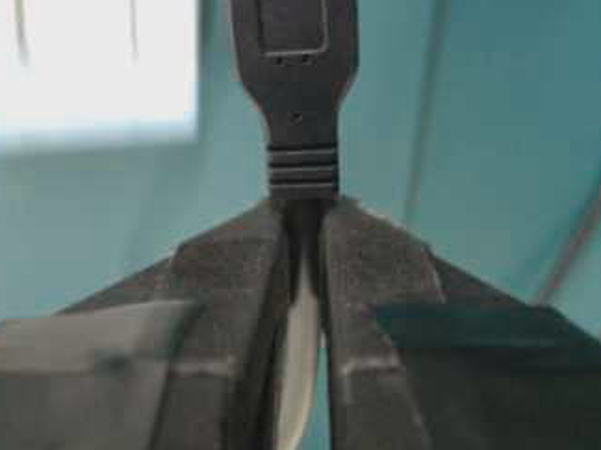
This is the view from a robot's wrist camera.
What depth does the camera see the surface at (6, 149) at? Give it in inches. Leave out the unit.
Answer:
14.0
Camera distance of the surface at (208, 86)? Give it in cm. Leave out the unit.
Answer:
36.3
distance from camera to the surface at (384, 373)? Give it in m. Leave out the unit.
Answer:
0.085
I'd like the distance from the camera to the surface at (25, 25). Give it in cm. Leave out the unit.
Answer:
33.6
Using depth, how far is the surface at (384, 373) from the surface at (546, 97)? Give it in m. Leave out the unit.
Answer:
0.331
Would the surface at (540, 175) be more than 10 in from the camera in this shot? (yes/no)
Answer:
Yes.
